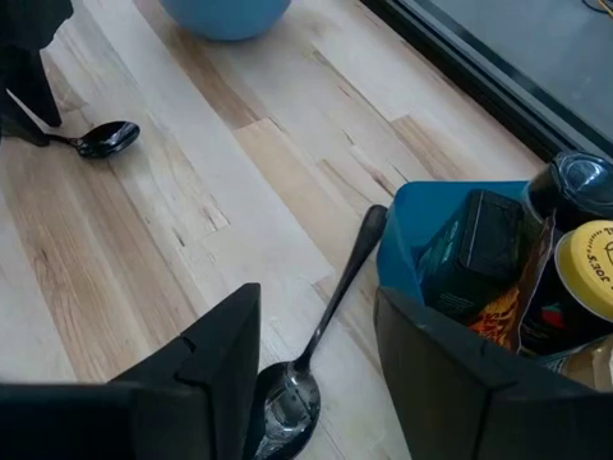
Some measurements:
Suppose a haze effect is added that grows stronger toward the bottom of the picture; which of the yellow-lidded jar at (608, 288) or the black spoon at (285, 410) looks hazier? Answer: the black spoon
If this picture were projected onto a screen, which side would the yellow-lidded jar at (608, 288) be on for the audience in front: left or right? Answer: right
Suppose the frame gets spun around a half turn. Would the yellow-lidded jar at (608, 288) then be to the left or right of the black spoon at (285, 410)? Answer: left
